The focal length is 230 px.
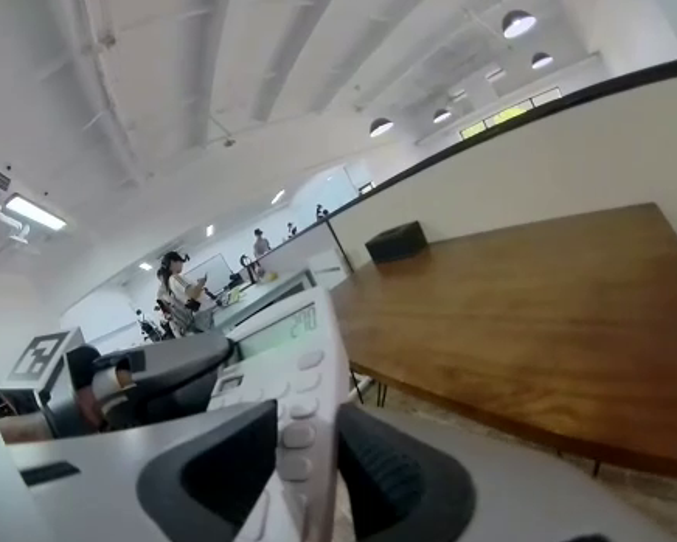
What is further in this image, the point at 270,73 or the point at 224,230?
the point at 224,230

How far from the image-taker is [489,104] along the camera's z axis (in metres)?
4.466

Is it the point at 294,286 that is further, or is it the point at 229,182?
the point at 229,182

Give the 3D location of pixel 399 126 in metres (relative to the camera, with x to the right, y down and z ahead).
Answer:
(1.738, -3.961, 5.924)

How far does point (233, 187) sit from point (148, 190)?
1.715m

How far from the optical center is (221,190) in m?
4.282

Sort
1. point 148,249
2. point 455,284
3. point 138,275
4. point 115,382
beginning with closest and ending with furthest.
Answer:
point 115,382, point 455,284, point 148,249, point 138,275

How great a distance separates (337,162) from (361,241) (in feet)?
16.187

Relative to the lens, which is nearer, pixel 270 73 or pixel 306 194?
pixel 270 73

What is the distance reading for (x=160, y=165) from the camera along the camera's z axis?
3.558 metres

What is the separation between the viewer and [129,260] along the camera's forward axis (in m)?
3.542

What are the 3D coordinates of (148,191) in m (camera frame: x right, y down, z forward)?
(-3.616, -1.604, 3.585)

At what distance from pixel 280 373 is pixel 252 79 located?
184.55 inches

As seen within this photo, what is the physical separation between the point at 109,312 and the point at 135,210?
2.901 metres

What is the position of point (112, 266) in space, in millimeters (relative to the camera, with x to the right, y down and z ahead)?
(-4336, -160, 3355)

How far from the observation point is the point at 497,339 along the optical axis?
1.006ft

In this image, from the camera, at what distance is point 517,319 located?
317 mm

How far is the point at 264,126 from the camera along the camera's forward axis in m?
4.535

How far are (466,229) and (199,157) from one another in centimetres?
502.6

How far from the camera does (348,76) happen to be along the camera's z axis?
4.097 metres

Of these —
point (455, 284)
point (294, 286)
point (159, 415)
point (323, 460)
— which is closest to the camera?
point (323, 460)

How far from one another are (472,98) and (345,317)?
21.904 ft

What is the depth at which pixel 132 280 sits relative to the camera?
4.493 metres
